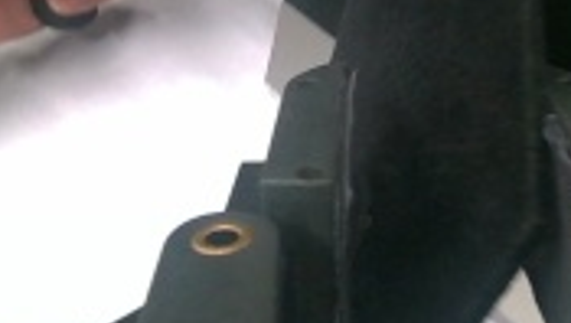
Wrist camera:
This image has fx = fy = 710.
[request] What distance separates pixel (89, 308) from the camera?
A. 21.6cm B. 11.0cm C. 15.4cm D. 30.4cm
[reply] A
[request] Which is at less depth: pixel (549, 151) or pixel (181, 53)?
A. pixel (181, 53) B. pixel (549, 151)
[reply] B
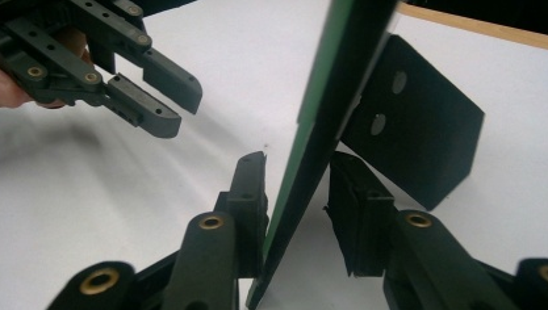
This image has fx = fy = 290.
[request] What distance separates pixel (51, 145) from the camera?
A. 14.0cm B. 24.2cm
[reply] B
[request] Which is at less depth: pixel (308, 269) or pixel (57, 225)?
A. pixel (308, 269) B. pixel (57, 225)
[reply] A
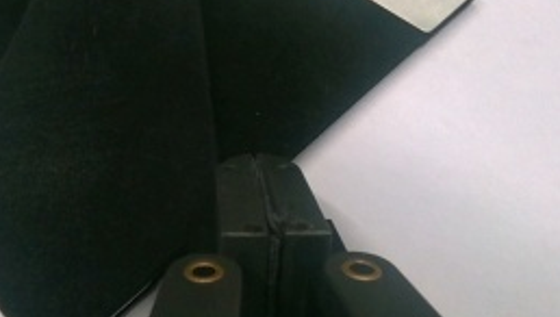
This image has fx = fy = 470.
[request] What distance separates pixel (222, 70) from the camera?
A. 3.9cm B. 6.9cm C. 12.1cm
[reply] C
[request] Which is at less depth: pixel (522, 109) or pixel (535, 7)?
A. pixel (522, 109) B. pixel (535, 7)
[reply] A
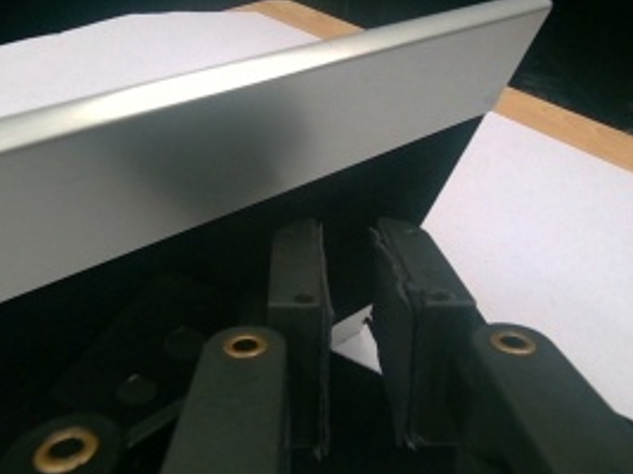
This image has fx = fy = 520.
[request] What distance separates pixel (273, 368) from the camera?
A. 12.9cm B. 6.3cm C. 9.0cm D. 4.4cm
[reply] B
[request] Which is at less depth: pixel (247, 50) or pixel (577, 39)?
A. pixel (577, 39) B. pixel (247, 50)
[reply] B
